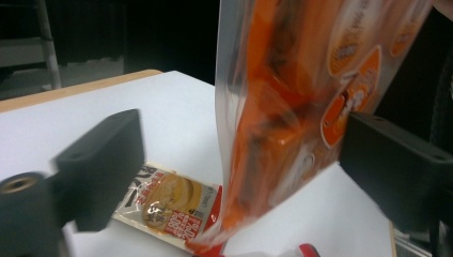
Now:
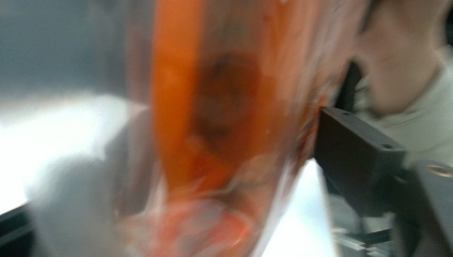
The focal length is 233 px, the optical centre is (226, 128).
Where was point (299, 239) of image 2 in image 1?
[352, 226]
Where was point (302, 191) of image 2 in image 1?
hidden
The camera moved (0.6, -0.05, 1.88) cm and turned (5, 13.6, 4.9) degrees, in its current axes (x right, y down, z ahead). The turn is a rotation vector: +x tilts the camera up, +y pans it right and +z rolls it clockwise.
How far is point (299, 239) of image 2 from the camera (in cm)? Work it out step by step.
Match in image 1: (352, 226)
Lens distortion: small
Corrected for the turn = (352, 226) rotated by (-5, -13.6, -4.9) degrees = (299, 232)
Shift in y = 232 - 239 = -7 px, too small to triangulate
Depth by eye ≈ 27.2 cm
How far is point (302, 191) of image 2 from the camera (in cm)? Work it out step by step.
Match in image 1: hidden, so can't triangulate
Depth by eye ≈ 36.9 cm
